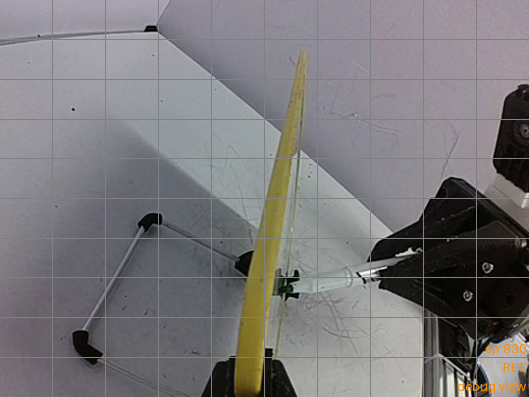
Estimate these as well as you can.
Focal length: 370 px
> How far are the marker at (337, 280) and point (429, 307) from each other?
6.7 centimetres
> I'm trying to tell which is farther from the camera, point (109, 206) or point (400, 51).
point (400, 51)
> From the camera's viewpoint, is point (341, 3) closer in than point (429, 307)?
no
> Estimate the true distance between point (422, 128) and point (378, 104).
9.1 centimetres
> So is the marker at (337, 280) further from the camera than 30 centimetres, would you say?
no
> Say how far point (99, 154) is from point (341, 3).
49.4 centimetres
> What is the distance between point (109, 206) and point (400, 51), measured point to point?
53.9 centimetres
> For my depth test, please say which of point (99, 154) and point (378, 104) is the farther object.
point (378, 104)
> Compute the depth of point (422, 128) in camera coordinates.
62.3 centimetres
